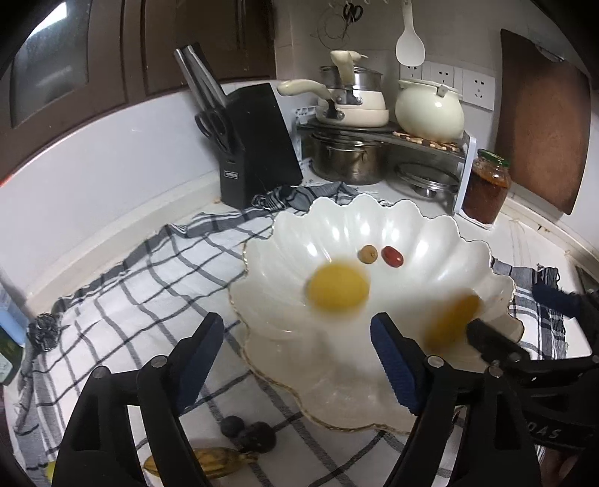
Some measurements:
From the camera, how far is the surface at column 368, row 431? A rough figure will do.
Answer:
Its depth is about 14 cm.
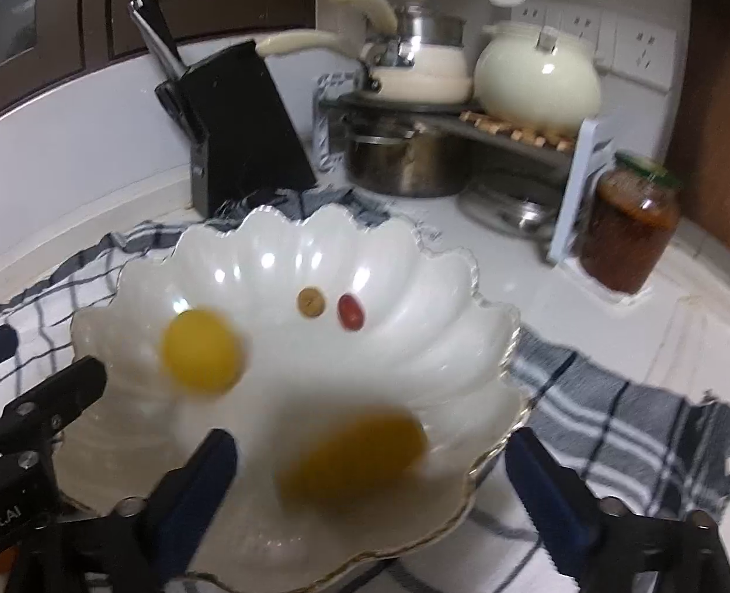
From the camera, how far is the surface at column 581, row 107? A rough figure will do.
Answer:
Its depth is about 31 cm.
